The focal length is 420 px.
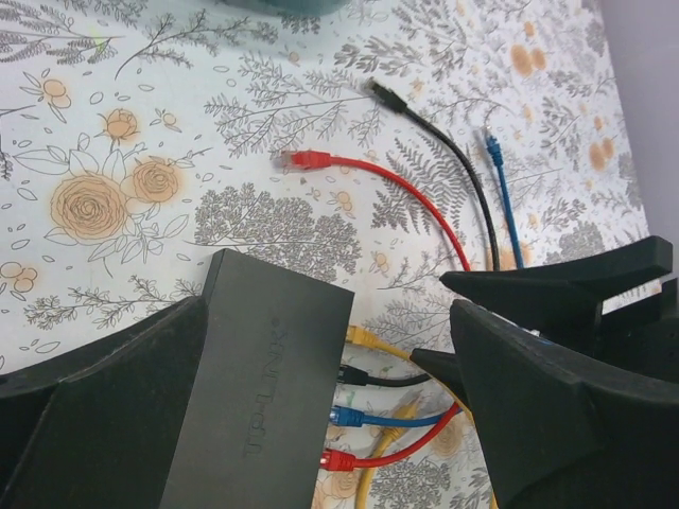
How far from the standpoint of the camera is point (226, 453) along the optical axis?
0.240 meters

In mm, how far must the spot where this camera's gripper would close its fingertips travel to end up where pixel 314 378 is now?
140

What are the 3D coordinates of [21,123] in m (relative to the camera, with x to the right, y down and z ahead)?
(-0.172, -0.075, 0.229)

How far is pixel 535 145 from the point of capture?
49.2 centimetres

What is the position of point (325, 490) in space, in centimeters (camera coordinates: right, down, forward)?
(-0.4, 16.7, 29.7)

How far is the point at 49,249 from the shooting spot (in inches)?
8.99

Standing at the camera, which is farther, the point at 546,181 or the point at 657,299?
the point at 546,181

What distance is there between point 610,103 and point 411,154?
43.5 centimetres

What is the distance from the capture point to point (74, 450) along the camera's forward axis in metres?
0.074

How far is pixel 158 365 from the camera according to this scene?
0.359 feet

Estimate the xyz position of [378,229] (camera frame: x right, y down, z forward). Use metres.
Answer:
(0.040, -0.024, 0.351)

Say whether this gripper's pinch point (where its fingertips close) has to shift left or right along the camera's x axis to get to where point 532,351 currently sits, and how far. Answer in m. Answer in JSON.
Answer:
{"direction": "right", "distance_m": 0.047}

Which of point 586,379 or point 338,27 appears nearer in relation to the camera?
point 586,379

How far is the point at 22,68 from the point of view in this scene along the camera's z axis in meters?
0.232

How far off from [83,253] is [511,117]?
0.451 metres

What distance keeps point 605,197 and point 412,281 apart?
38.2 cm

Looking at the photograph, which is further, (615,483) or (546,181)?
(546,181)

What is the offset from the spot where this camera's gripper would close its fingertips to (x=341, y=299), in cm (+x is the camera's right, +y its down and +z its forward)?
(0.8, 1.1, 14.2)

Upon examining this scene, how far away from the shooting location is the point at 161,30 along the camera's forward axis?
27.6cm

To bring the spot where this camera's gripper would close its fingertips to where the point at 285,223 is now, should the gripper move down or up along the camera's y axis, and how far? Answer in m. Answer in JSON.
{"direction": "up", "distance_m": 0.044}

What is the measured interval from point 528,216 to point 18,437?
49.3cm

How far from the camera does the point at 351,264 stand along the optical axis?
333 mm

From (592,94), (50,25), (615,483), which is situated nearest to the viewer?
(615,483)

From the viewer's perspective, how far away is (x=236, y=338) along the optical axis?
0.251 m

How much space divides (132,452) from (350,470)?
0.228 meters

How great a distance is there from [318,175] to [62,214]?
175 mm

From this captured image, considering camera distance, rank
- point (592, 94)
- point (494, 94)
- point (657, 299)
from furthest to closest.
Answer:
point (592, 94), point (494, 94), point (657, 299)
